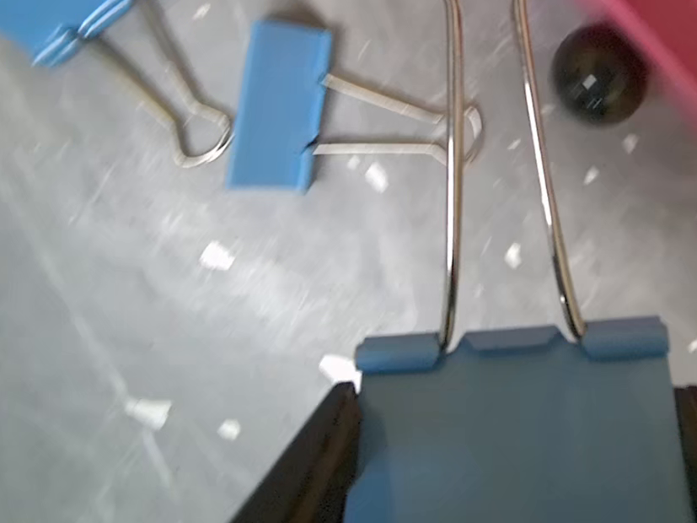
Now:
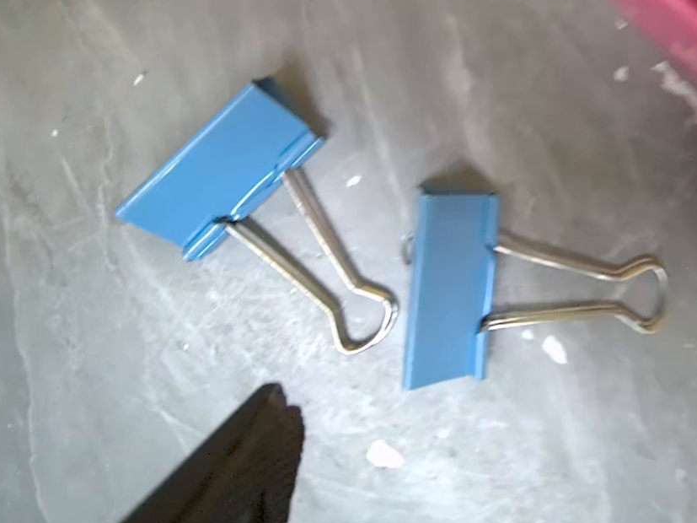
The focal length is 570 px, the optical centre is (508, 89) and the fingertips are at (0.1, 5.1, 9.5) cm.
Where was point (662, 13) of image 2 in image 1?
out of view
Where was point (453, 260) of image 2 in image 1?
[281, 84]
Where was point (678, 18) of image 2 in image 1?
out of view
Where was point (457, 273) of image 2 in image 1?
[284, 96]
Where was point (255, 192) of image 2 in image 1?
[104, 10]
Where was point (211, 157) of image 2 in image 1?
out of view
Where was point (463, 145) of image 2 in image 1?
out of view
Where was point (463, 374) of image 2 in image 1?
[285, 185]
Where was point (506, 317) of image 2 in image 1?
[333, 143]
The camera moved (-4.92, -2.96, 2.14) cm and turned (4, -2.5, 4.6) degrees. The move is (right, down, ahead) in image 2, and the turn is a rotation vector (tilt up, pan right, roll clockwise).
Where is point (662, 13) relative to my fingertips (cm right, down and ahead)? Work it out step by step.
In image 1: out of view, so can't triangulate
Depth: about 14.8 cm
Right of the camera: about 4.0 cm
Down from the camera: about -1.8 cm
From the fingertips = (right, down, depth) - fingertips = (4.0, -1.8, 14.8) - (0.1, 5.1, 9.5) = (3.9, -6.9, 5.3) cm
If I closed now, would that point be between the fingertips? no
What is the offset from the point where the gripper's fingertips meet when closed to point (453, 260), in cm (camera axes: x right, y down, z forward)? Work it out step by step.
In image 1: (281, 84)
Lens distortion: small
With the camera's turn undone = (281, 84) rotated by (-4, 2.5, -4.6) degrees = (311, 141)
Parallax in x = 311 - 453 = -142 px
Pixels from centre = 311 - 508 = -197 px
Depth = (focal length * move right - pixels from centre * move ahead) / parallax = (570 * (-4.92) - (-197) * 2.14) / (-142) = (-2804.4 - (-421.58)) / (-142) = -2382.82 / (-142) = 16.8 cm
Right of the camera: about -1.7 cm
Down from the camera: about 4.7 cm
From the fingertips = (right, down, depth) - fingertips = (-1.7, 4.7, 16.8) - (0.1, 5.1, 9.5) = (-1.8, -0.4, 7.3) cm
If I closed now, would that point be between the fingertips? no
